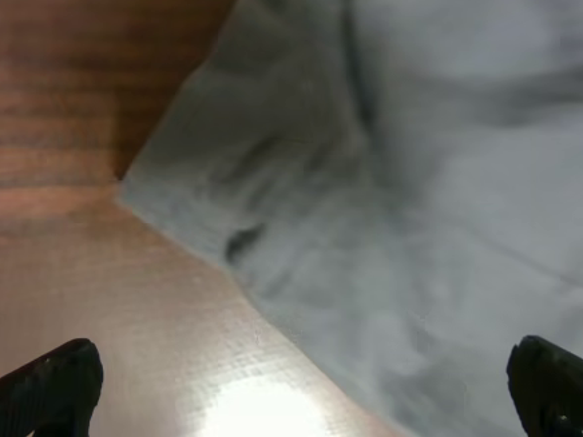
### How far would the fingers have to move in a straight line to touch the bright glare?
A. 12.2 cm
B. 6.4 cm
C. 3.4 cm
D. 1.8 cm
A

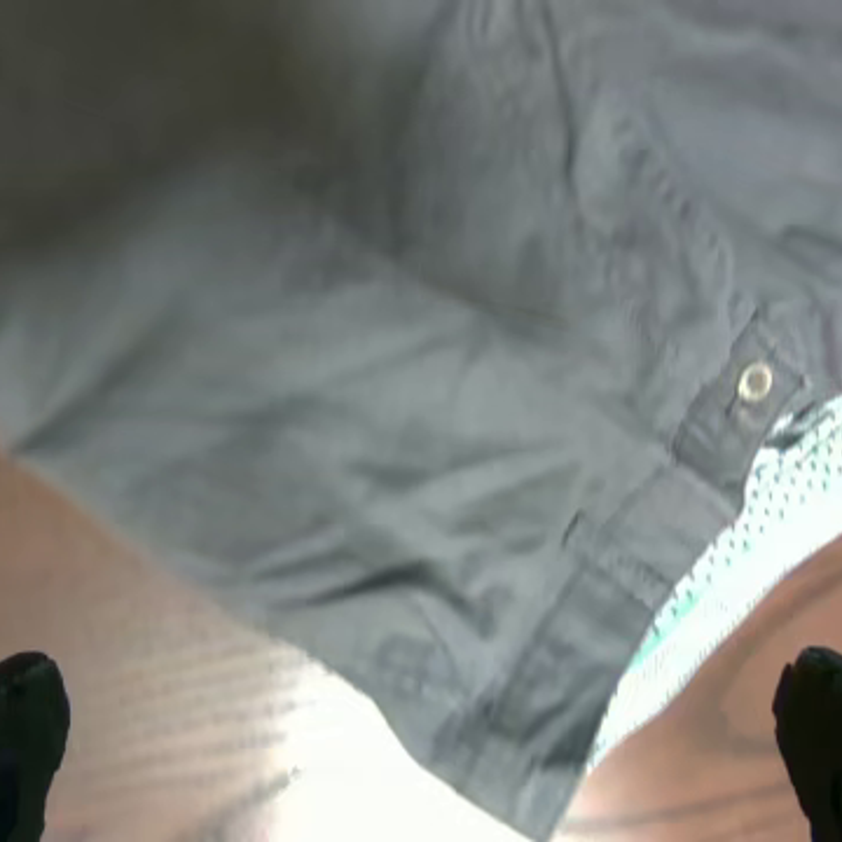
### How far would the fingers have to move in a straight line to touch the button?
A. 24.4 cm
B. 40.0 cm
C. 65.7 cm
A

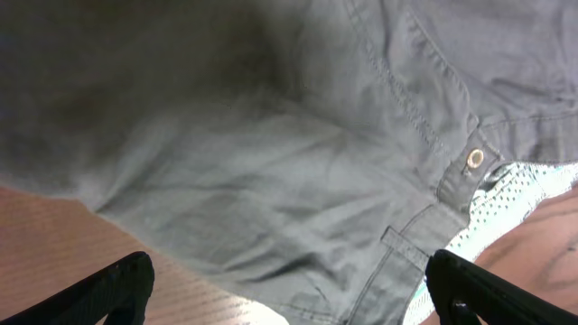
### How far would the fingers have to move in a straight line to touch the button?
A. 20.3 cm
B. 13.4 cm
C. 30.8 cm
D. 8.9 cm
A

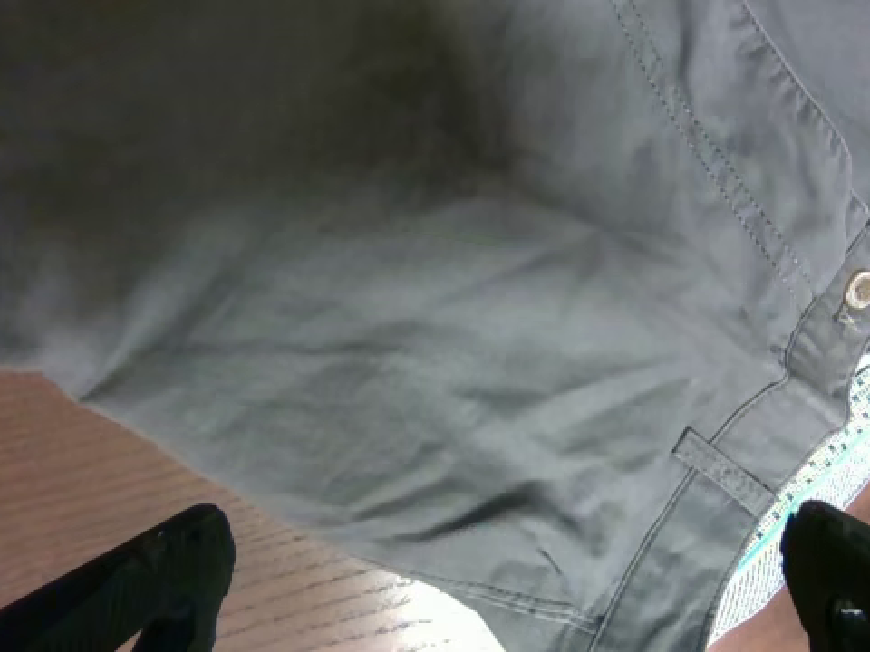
### How far would the fingers have to move in a straight line to touch the button?
A. 19.8 cm
B. 43.5 cm
A

